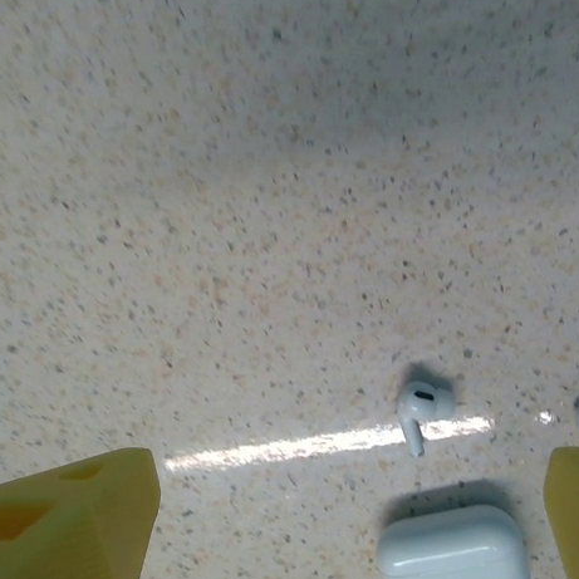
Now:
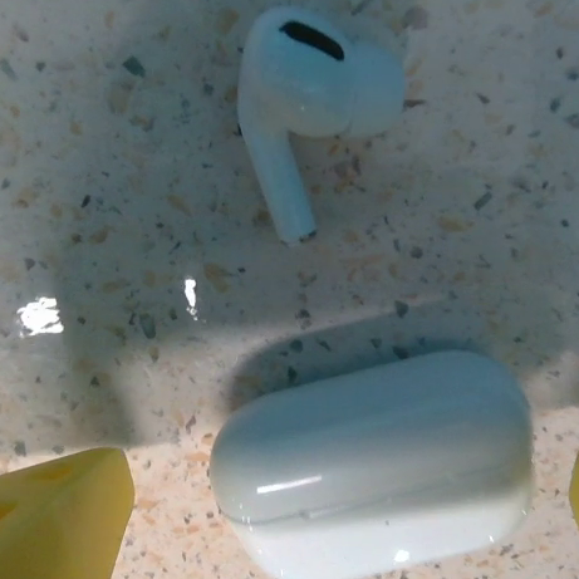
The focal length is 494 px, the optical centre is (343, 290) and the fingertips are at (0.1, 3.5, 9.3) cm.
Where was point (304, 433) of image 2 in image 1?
[416, 538]
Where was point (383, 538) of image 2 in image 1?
out of view
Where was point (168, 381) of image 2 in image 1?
[357, 510]
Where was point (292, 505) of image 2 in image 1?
[411, 570]
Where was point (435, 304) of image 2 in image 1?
[476, 482]
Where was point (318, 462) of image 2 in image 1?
[421, 553]
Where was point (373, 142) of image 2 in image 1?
[446, 417]
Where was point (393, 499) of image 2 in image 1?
[456, 572]
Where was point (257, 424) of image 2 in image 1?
[394, 535]
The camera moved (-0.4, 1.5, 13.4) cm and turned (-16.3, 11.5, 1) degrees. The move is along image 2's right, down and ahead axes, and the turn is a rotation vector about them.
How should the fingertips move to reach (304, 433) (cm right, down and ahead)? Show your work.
Match in image 1: (416, 538)
Lens distortion: small
Corrected for the turn = (416, 538) rotated by (16.3, -11.5, -1) degrees = (316, 378)
Parallax in y = 378 − 433 = -55 px
Pixels from centre = 378 − 290 = 88 px
Depth = (focal length × move down − pixels from centre × move ahead) ÷ parallax = (494 × 1.5 − 88 × 13.4) ÷ (-55) = (741 − 1179.2) ÷ (-55) = -438.2 ÷ (-55) = 8.0 cm
Right of the camera = (x − centre x) × depth ÷ focal length = (304 − 343) × 8.0 ÷ 494 = -0.6 cm
Down from the camera = (y − centre y) × depth ÷ focal length = (433 − 290) × 8.0 ÷ 494 = 2.3 cm
Offset = (right, down, depth) − fingertips = (-0.6, 2.3, 8.0) − (0.1, 3.5, 9.3) = (-0.7, -1.2, -1.3) cm
If I closed now, would that point be between the fingertips? maybe
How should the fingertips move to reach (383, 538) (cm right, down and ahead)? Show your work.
Match in image 1: out of view, so can't triangulate
Estimated depth ≈ 8.9 cm
Right of the camera = (x − centre x) × depth ÷ focal length = (383 − 343) × 8.9 ÷ 494 = 0.7 cm
Down from the camera = (y − centre y) × depth ÷ focal length = (538 − 290) × 8.9 ÷ 494 = 4.5 cm
Offset = (right, down, depth) − fingertips = (0.7, 4.5, 8.9) − (0.1, 3.5, 9.3) = (0.6, 1.0, -0.4) cm
If I closed now, would that point be between the fingertips? yes
